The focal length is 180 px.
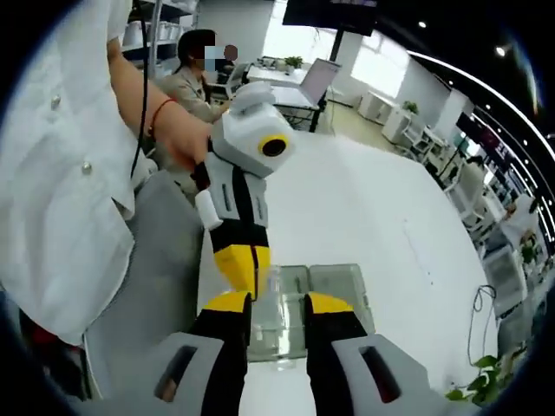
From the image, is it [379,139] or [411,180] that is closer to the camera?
[411,180]

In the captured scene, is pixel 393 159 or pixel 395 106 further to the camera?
pixel 395 106

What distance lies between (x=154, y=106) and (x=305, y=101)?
0.74 m

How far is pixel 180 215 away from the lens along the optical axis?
310 mm

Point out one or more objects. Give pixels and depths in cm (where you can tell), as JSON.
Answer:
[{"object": "person", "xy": [186, 73]}, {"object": "laptop", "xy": [314, 82], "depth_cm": 73.3}]

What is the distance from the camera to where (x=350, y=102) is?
4009 mm

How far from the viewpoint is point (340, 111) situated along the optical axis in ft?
12.11

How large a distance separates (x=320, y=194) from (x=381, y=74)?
5187mm

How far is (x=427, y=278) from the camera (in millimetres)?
369

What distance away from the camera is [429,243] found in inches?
18.17

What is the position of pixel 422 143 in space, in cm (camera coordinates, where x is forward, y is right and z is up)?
(243.3, 266.4, 126.8)

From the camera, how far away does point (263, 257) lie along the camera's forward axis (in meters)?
0.16

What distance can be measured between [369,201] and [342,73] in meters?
4.66

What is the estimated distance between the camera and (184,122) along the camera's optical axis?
178 mm

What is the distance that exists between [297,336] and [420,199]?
0.73 metres

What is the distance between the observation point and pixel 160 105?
0.601 ft

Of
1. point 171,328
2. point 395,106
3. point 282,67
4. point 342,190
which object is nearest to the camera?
point 171,328

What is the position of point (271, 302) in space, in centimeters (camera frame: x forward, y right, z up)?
(14.3, -0.6, -7.6)
